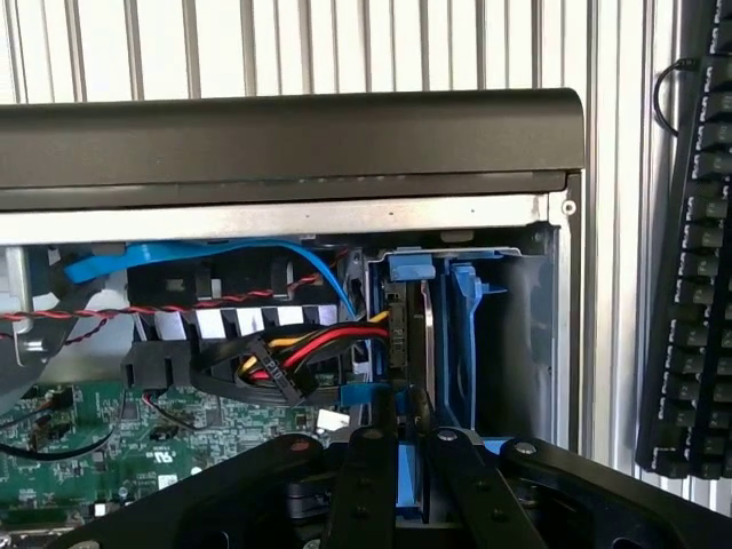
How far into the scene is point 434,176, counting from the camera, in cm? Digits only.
15.4

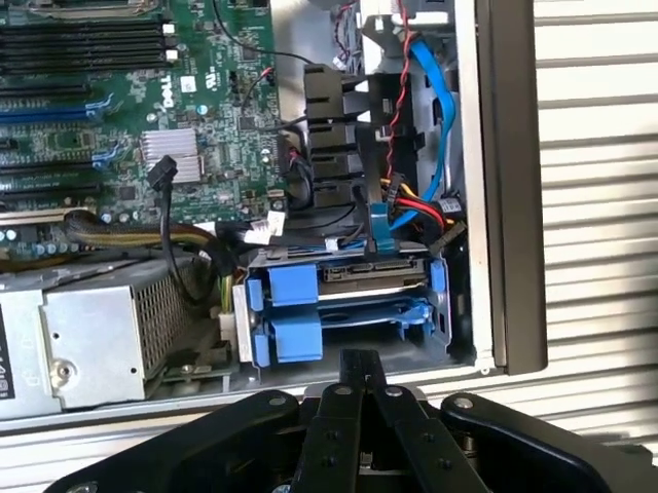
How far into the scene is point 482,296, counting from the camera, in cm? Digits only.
22.5

